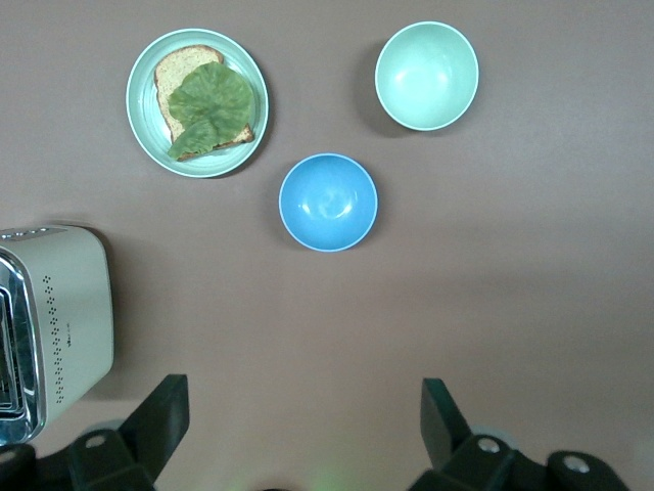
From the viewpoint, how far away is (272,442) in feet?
2.21

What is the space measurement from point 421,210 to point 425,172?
0.186 feet

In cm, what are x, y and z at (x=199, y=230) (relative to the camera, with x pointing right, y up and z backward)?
(-20.0, 3.0, -60.8)

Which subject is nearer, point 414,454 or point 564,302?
point 564,302

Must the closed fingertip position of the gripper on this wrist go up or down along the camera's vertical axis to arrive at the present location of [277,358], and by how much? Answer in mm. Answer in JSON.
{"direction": "down", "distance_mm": 115}

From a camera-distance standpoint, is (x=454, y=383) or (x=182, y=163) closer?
(x=182, y=163)

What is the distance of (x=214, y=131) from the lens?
540 mm

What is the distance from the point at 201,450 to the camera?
0.68 meters

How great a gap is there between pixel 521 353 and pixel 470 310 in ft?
0.38

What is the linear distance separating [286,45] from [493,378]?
23.96 inches

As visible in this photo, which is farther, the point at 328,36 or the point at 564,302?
the point at 564,302

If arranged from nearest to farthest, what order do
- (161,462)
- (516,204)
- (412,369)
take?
(161,462)
(516,204)
(412,369)

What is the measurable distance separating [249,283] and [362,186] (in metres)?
0.23

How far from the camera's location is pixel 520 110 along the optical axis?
57.3cm

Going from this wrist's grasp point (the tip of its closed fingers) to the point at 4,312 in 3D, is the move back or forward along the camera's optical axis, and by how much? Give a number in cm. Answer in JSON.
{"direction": "forward", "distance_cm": 28.4}

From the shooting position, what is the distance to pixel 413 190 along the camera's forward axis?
0.60 meters

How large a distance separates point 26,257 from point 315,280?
371mm

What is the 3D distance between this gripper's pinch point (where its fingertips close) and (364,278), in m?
0.46

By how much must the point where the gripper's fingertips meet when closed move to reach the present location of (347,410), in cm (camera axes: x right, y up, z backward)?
(4.0, -20.7, -49.8)

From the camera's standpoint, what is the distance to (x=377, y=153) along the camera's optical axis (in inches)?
23.11

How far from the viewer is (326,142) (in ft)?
1.92

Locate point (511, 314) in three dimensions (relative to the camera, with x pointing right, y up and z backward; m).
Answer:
(0.290, -0.103, -0.630)

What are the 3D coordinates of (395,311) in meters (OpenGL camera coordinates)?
(0.104, -0.098, -0.630)

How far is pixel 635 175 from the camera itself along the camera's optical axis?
589mm

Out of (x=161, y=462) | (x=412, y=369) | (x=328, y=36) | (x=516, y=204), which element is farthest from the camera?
(x=412, y=369)

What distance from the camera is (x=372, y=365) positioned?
2.122 feet

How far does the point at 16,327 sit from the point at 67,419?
1.000ft
